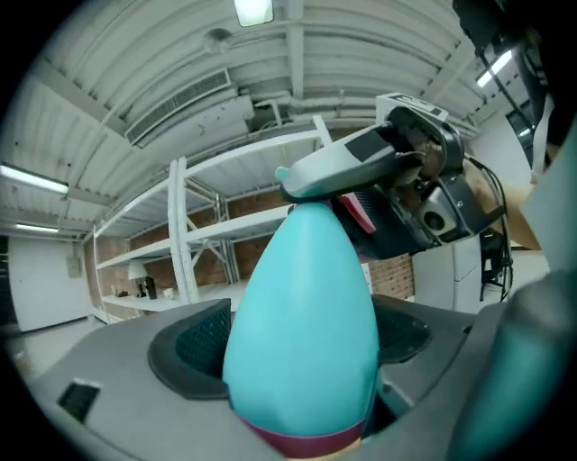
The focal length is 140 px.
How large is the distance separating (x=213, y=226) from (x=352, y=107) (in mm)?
1782

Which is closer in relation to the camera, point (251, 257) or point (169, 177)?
point (169, 177)

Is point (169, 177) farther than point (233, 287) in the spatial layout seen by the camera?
No

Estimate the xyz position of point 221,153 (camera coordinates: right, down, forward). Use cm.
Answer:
(-87.3, -92.4, 140.9)

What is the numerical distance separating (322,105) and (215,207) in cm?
152.5

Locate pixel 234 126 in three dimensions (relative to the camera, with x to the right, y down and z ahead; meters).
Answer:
(-0.618, -1.088, 1.166)

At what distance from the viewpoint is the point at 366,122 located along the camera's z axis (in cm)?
134.2

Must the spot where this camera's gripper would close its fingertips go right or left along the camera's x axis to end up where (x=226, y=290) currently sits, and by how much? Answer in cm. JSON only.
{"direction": "left", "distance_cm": 52.1}

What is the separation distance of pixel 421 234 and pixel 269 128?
165.0cm

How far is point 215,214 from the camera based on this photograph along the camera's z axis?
127.9 centimetres

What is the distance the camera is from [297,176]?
89mm

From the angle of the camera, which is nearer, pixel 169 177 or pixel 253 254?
pixel 169 177

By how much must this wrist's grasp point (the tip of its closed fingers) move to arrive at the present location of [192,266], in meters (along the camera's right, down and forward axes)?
(-0.620, 0.165, 0.592)

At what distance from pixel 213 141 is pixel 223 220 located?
936mm

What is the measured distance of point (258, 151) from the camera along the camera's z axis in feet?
2.40

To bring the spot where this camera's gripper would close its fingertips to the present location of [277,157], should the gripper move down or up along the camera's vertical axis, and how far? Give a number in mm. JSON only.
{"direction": "up", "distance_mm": 559}

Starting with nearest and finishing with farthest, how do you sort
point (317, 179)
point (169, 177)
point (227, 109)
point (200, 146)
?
point (317, 179) → point (169, 177) → point (227, 109) → point (200, 146)

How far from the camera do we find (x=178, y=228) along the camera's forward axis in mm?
689

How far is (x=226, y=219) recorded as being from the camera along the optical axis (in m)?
1.29

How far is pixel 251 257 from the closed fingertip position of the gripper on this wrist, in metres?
1.31

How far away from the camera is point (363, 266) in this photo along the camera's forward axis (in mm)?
614

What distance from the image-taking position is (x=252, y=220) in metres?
0.66

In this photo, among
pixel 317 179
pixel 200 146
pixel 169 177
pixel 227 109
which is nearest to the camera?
pixel 317 179

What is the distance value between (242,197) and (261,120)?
39.63 inches

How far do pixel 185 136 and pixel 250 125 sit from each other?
0.71 meters

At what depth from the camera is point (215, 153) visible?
4.522ft

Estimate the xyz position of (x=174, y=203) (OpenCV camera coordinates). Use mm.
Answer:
(-763, -173, 703)
